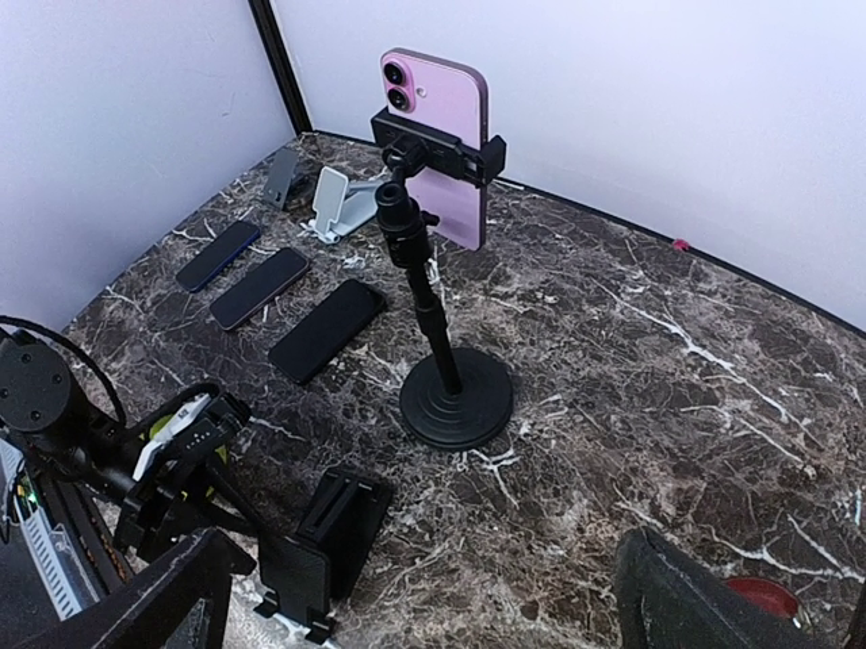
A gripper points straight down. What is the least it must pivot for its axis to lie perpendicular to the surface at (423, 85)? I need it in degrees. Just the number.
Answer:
89
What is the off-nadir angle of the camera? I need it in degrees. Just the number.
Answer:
40
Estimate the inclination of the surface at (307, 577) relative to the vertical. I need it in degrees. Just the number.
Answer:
41
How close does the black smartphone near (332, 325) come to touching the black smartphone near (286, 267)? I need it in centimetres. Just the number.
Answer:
6.8
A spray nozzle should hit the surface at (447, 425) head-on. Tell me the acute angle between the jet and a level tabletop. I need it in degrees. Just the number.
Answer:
86
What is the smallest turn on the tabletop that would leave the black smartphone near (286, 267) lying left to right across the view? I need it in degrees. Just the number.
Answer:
44
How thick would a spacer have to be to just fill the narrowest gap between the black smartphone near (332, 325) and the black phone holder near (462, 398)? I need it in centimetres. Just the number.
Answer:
9.7
